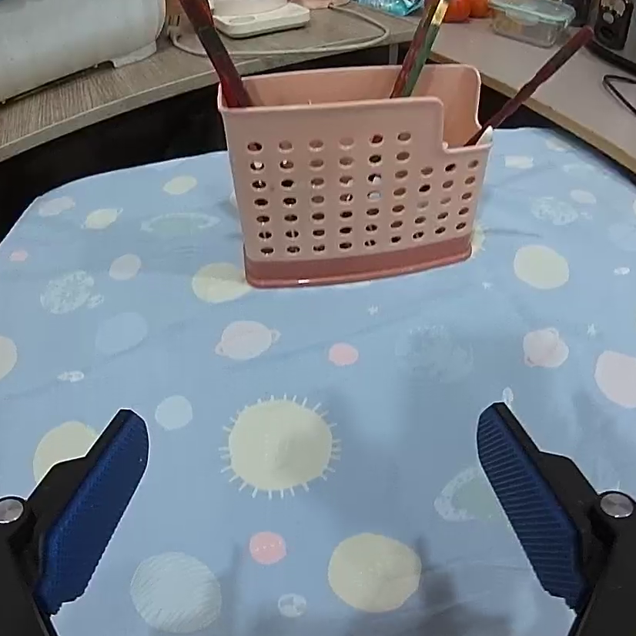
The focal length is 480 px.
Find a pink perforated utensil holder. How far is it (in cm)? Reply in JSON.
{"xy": [353, 183], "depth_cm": 30.6}
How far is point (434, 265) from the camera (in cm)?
36.7
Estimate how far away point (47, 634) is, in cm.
4.4
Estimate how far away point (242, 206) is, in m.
0.318
